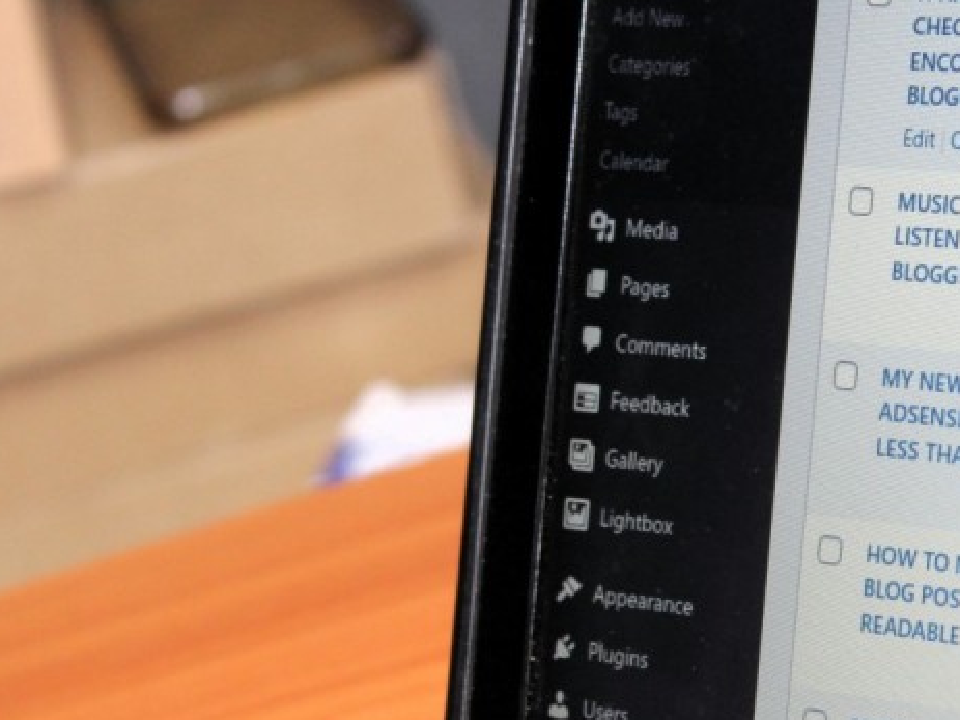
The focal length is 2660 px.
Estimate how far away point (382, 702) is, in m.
0.846
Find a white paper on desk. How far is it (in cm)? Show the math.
Location: (399, 430)
Edge pixels: (320, 469), (471, 399)
Size in pixels = sqrt((471 - 320)**2 + (469 - 399)**2) = 166 px
True size ~ 7.0 cm
Depth = focal length * true size / size in pixels = 2660 * 7.0 / 166 = 112.2 cm
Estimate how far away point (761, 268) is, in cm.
67.2
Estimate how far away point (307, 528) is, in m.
0.940
